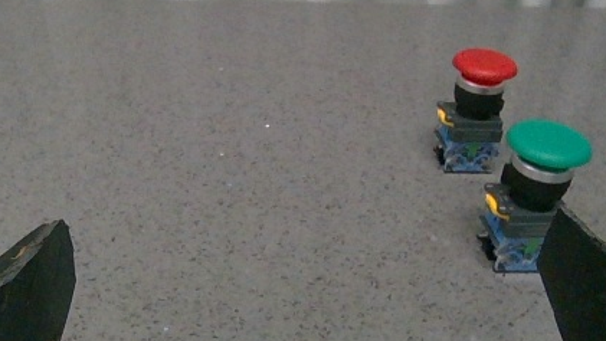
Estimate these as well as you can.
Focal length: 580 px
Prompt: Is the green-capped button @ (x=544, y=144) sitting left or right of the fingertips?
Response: right

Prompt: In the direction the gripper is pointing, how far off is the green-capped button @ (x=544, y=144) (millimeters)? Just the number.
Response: 153

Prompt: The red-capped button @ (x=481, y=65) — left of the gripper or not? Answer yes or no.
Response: no

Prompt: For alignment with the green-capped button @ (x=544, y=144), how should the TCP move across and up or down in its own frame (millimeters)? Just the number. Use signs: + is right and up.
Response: 135, -81

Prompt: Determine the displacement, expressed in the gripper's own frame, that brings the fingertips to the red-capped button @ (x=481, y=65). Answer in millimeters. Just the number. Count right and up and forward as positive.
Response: 136, -81, 241

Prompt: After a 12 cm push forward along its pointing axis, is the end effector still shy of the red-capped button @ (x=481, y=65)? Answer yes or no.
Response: yes

